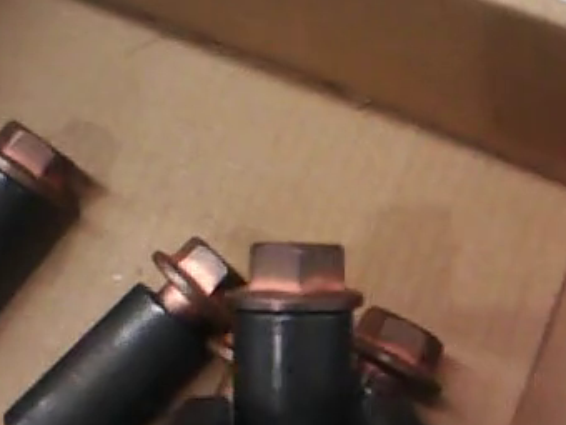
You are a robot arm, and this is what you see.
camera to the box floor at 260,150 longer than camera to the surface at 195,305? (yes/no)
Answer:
yes
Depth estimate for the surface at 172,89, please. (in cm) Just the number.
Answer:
19.1
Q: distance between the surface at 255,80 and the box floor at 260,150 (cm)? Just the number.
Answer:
1.7
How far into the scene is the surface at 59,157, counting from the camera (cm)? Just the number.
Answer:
17.7
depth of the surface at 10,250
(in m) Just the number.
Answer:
0.176
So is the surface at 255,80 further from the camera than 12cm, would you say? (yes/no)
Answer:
yes
